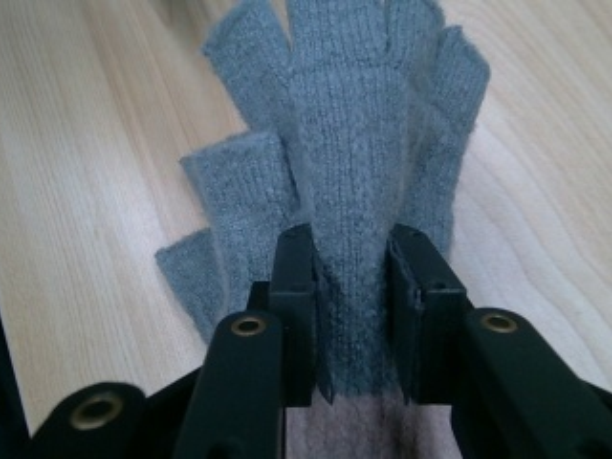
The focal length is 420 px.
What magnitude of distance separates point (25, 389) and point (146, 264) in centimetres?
7.4

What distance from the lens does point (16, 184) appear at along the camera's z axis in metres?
0.21

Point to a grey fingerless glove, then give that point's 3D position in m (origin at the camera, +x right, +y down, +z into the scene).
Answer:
[350,144], at (0.010, -0.019, 0.093)

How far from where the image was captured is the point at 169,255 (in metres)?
0.18

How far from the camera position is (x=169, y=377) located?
0.18m

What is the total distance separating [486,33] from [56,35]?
238 mm

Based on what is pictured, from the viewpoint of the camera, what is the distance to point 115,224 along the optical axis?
0.20 m

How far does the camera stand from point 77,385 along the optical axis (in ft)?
0.61

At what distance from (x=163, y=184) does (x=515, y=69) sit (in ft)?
0.62

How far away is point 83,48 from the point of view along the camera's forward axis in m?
0.23

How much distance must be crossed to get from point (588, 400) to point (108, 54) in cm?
25.8

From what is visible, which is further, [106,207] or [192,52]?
[192,52]

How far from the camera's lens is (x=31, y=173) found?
0.701ft

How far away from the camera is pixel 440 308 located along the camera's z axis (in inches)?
2.91

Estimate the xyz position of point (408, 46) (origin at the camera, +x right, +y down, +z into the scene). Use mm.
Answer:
(25, -45, 102)

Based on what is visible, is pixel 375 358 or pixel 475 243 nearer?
pixel 375 358

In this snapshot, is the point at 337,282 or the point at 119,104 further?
the point at 119,104

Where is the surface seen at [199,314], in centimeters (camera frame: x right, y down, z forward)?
(-4.5, 3.6, 17.9)
